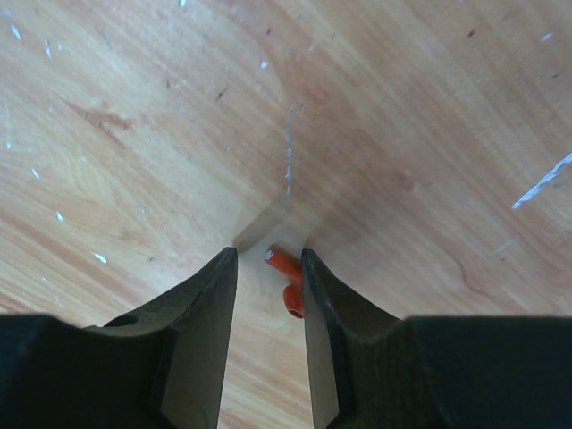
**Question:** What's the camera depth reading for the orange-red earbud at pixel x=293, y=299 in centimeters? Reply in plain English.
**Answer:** 15.7 centimeters from the camera.

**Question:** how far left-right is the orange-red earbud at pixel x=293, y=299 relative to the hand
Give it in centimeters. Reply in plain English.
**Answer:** From here, 1.1 centimeters to the right.

